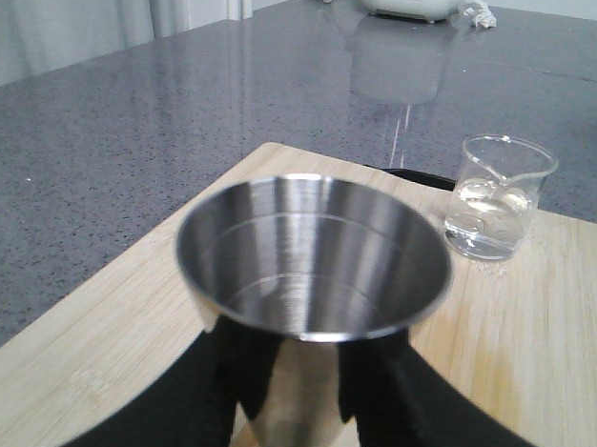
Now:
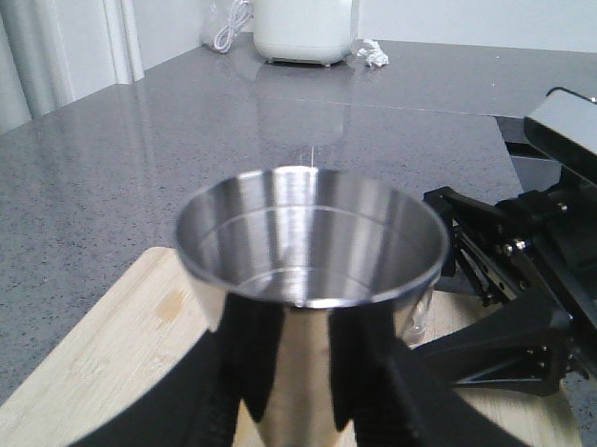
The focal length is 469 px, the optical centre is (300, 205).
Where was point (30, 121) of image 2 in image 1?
[152, 41]
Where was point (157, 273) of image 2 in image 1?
[272, 162]
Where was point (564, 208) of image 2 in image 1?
out of view
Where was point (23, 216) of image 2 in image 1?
[153, 111]
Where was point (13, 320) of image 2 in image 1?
[151, 182]
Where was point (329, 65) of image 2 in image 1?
[433, 21]
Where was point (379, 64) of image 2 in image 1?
[485, 25]
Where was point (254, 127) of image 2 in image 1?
[355, 67]
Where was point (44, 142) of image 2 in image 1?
[166, 58]
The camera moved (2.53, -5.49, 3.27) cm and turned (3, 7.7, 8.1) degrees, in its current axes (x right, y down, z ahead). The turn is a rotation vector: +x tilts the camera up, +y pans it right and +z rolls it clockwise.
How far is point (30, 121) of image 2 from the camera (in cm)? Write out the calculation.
Same point in image 1: (152, 41)
Lens distortion: small
Corrected for the turn = (152, 41) rotated by (-3, -7.7, -8.1) degrees = (61, 87)
Parallax in y = 87 − 121 = -34 px
Pixels from centre = 87 − 205 = -118 px
Depth = (focal length × move down − pixels from centre × move ahead) / parallax = (469 × (-5.49) − (-118) × 3.27) / (-34) = (-2574.81 − (-385.86)) / (-34) = -2188.95 / (-34) = 64.4 cm
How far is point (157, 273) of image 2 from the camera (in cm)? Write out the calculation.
Same point in image 1: (272, 162)
Lens distortion: small
Corrected for the turn = (272, 162) rotated by (-3, -7.7, -8.1) degrees = (204, 195)
Parallax in y = 195 − 273 = -78 px
Pixels from centre = 195 − 205 = -10 px
Depth = (focal length × move down − pixels from centre × move ahead) / parallax = (469 × (-5.49) − (-10) × 3.27) / (-78) = (-2574.81 − (-32.7)) / (-78) = -2542.11 / (-78) = 32.6 cm
